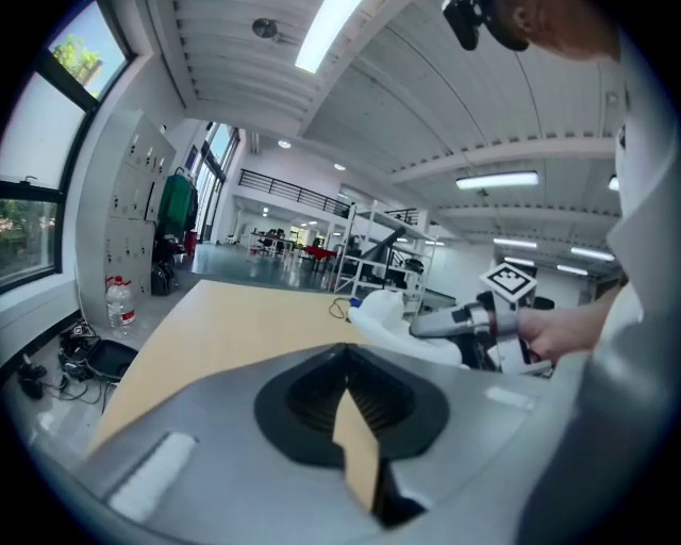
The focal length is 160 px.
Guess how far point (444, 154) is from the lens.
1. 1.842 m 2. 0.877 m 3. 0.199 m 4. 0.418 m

1.

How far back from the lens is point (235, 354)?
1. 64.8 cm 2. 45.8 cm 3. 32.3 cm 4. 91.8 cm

3.

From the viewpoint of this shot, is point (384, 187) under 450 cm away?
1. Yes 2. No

1.

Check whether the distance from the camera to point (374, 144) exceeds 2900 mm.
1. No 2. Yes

1.

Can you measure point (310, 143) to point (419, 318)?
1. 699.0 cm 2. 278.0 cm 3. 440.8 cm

2.

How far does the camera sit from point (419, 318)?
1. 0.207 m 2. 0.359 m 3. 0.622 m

1.

